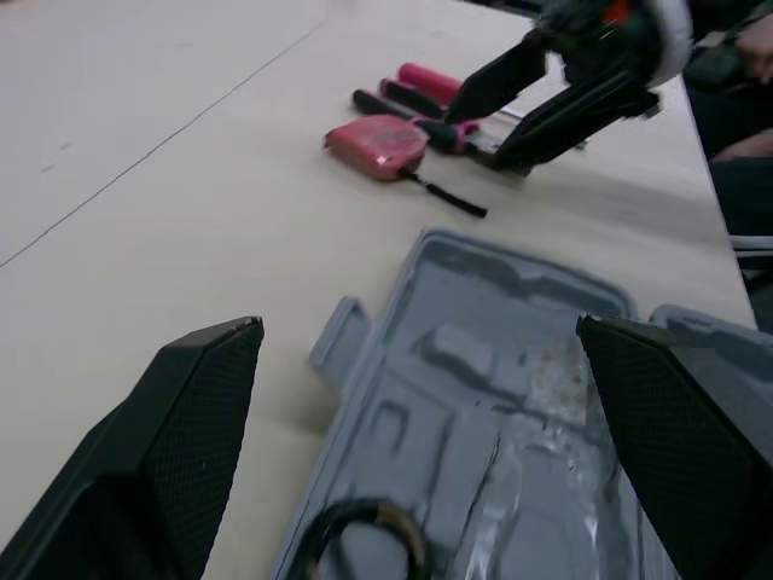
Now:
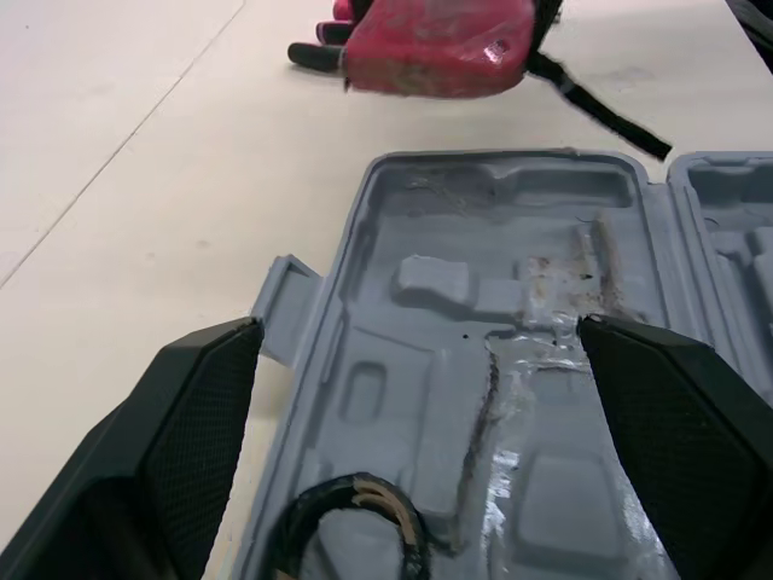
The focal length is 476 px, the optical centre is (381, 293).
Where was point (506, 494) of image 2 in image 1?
[491, 540]
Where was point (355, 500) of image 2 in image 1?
[378, 520]
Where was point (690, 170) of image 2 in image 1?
[669, 319]
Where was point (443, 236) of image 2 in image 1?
[469, 312]
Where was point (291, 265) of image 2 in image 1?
[355, 307]
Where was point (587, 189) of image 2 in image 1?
[588, 307]
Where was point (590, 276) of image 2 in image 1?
[579, 380]
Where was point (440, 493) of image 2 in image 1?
[448, 529]
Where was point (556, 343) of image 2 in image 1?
[545, 428]
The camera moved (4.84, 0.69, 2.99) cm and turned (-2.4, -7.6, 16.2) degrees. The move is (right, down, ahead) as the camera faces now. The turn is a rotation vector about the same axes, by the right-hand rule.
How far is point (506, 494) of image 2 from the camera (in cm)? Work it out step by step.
Match in image 1: (491, 540)
Lens distortion: small
With the camera's turn undone = (491, 540) rotated by (2.4, 7.6, -16.2) degrees = (621, 477)
Shift in x = 621 - 506 = 115 px
Pixels from centre = 621 - 381 = 240 px
Depth = (focal length * move right - pixels from centre * move ahead) / shift = (476 * 4.84 - 240 * 2.99) / 115 = (2303.84 - 717.6) / 115 = 1586.24 / 115 = 13.8 cm
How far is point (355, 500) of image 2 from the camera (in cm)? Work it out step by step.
Match in image 1: (378, 520)
Lens distortion: small
With the camera's turn undone = (378, 520) rotated by (2.4, 7.6, -16.2) degrees = (501, 483)
Shift in x = 501 - 355 = 146 px
Pixels from centre = 501 - 381 = 120 px
Depth = (focal length * move right - pixels from centre * move ahead) / shift = (476 * 4.84 - 120 * 2.99) / 146 = (2303.84 - 358.8) / 146 = 1945.04 / 146 = 13.3 cm
